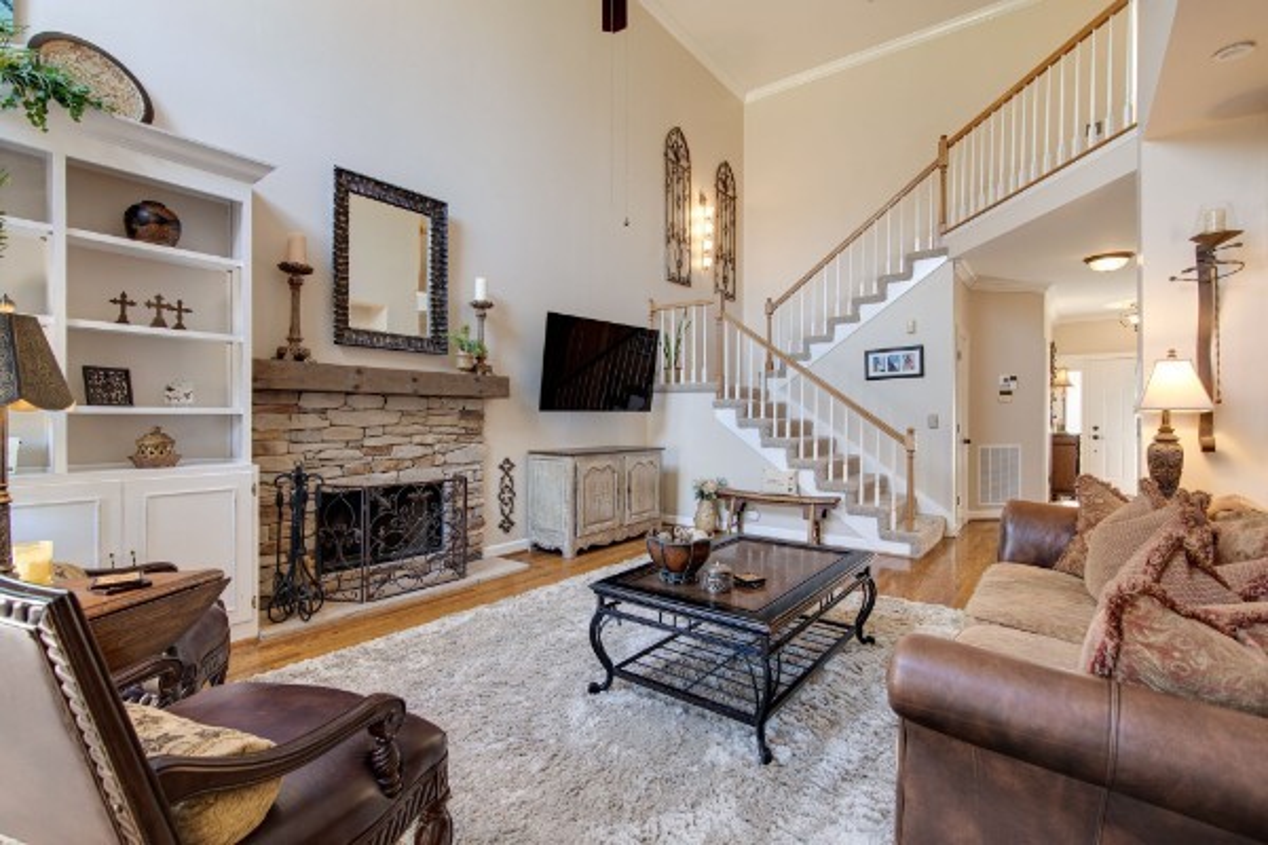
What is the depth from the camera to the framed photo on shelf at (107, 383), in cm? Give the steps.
Edges: (83, 386), (132, 386)
True size across the view ≈ 23.9 cm
Apparent size = 132 - 83 = 49 px
Focal length ≈ 590 px
Depth = focal length × true size / apparent size = 590 × 23.9 / 49 = 287.8 cm
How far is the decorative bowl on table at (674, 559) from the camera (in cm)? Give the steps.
Edges: (646, 547), (711, 547)
True size across the view ≈ 27.9 cm
Apparent size = 711 - 646 = 65 px
Depth = focal length × true size / apparent size = 590 × 27.9 / 65 = 253.2 cm
